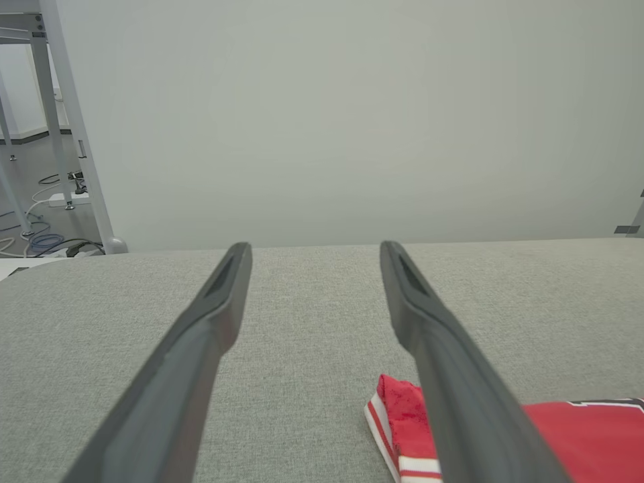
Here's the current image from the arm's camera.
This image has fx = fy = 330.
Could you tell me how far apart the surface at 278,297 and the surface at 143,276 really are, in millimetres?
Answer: roughly 174 millimetres
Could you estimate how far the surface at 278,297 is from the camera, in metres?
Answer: Depth: 0.354 metres.
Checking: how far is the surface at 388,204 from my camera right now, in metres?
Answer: 0.700 metres from the camera.
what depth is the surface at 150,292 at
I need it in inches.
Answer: 14.0 inches or so.
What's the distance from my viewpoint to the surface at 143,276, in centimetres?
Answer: Close to 38.7 centimetres.
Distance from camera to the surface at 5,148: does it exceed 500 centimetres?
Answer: no
